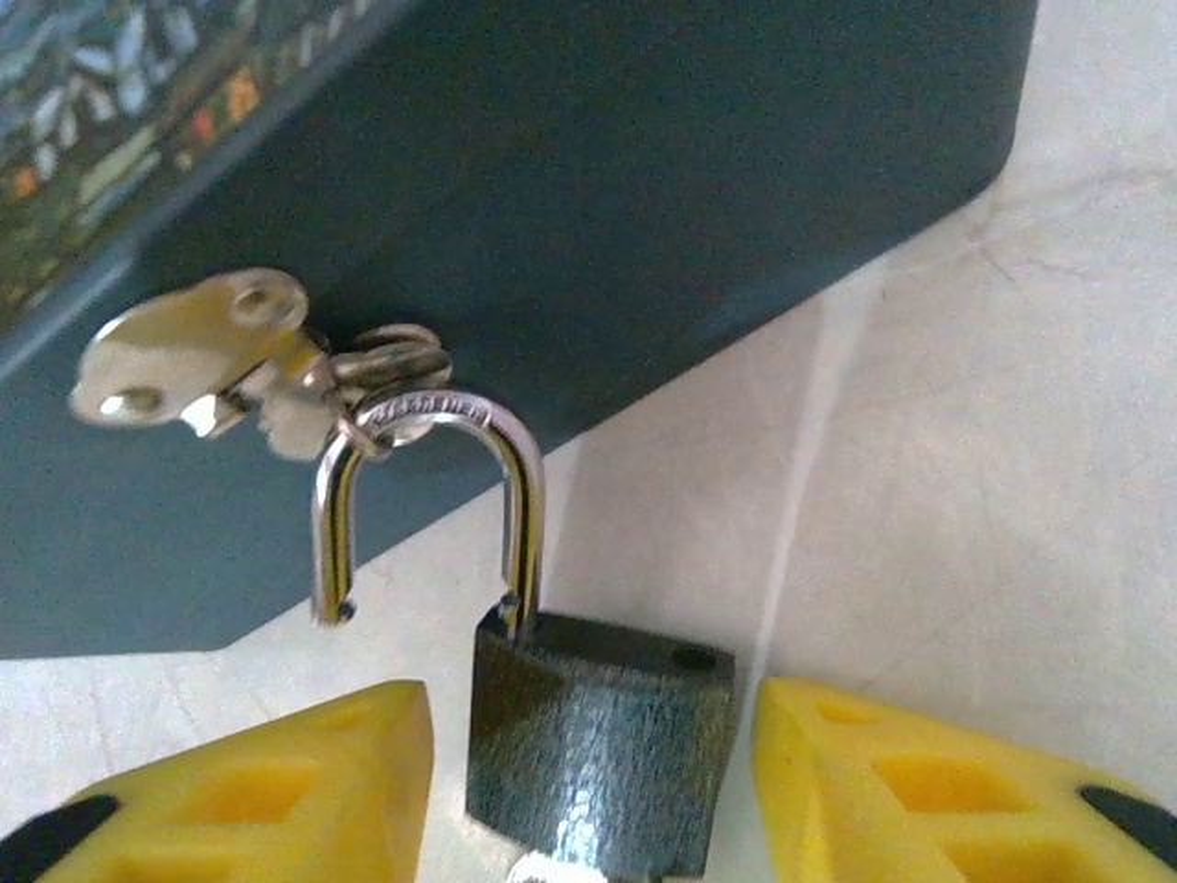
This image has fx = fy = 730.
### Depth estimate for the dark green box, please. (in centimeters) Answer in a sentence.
In camera coordinates, the dark green box has a depth of 7.0 cm.

